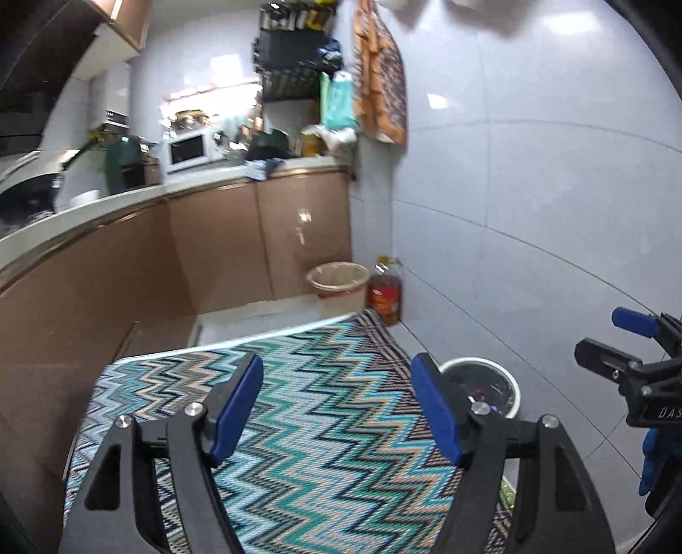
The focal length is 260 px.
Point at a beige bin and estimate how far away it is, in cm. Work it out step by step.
Position in the image: (339, 289)
Endpoints: (316, 292), (367, 282)
Size in the image = √((367 − 316)² + (292 − 282)²) = 52 px
True size ≈ 22.1 cm
Distance from the camera = focal length × true size ÷ size in the image = 260 × 22.1 ÷ 52 = 110.5 cm
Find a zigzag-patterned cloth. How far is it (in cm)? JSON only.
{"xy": [337, 464], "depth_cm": 25.4}
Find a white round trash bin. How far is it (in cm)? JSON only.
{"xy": [486, 382], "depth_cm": 63.5}
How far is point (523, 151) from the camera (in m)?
0.44
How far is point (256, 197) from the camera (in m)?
1.15
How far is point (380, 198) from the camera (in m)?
1.15
